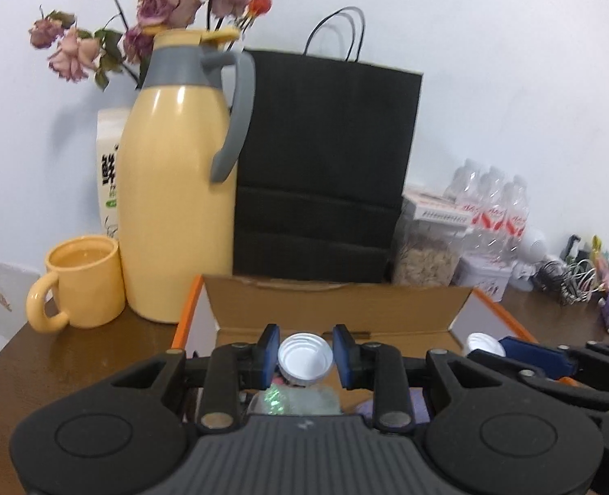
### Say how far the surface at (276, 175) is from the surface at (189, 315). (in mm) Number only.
249

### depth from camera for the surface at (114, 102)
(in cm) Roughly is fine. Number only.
46

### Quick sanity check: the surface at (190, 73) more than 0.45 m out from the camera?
no

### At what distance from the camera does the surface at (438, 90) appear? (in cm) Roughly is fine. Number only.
46

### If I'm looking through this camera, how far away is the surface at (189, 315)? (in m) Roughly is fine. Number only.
0.23

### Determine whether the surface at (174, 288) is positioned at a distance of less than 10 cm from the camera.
no

